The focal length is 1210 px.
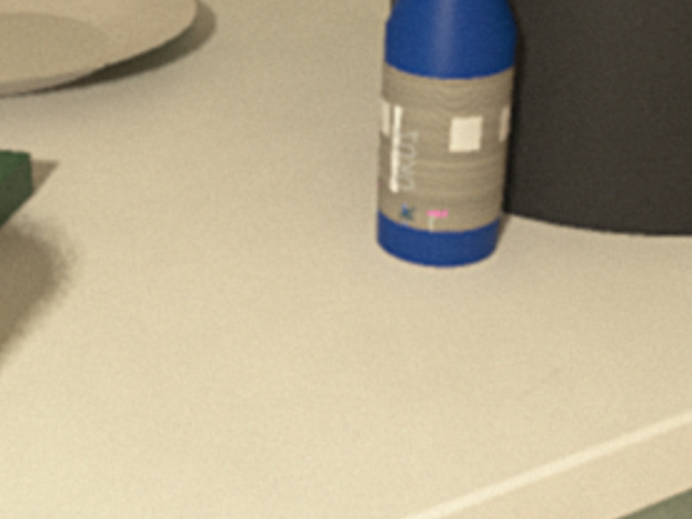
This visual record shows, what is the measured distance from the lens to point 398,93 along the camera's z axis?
0.426m

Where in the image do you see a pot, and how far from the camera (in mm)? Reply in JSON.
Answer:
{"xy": [668, 26], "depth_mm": 436}

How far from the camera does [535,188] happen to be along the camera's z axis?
479mm

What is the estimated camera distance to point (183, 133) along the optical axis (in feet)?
1.827

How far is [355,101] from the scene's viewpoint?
0.600 meters

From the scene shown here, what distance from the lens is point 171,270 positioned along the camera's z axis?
43.9cm

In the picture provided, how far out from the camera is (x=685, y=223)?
47.5 cm
